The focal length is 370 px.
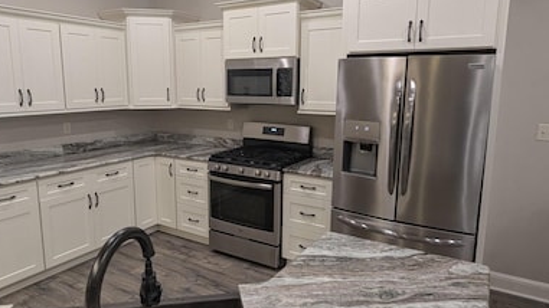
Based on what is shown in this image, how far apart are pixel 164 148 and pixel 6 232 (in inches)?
67.5

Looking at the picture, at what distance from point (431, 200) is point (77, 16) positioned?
3.52 meters

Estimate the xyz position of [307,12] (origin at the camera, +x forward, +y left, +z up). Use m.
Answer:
(3.17, -0.27, 1.22)

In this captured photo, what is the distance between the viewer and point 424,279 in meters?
1.34

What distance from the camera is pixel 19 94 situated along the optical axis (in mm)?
2997

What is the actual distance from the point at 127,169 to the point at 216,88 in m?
1.20

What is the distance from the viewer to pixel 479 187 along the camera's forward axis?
2373 millimetres

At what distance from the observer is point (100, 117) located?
4023 mm

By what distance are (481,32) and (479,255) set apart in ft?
4.51

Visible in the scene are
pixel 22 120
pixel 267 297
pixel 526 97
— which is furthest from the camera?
pixel 22 120

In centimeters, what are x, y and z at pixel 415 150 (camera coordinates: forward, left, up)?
(247, -91, 3)

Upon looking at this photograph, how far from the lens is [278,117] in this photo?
3827 mm

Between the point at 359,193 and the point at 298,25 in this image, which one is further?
the point at 298,25

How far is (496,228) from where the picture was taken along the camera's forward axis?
10.0ft

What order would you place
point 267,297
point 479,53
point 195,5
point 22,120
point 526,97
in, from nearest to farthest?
point 267,297, point 479,53, point 526,97, point 22,120, point 195,5

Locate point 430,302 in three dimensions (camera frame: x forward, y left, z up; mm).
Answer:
(1199, -475, -457)

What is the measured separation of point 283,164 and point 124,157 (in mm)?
1572

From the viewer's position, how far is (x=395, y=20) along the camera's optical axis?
2512 mm

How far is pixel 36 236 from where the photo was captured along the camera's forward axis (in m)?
2.92

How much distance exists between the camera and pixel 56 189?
3.02 m

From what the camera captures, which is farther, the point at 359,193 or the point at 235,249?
the point at 235,249

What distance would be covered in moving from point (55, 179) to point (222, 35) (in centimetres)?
201

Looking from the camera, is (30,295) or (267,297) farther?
(30,295)
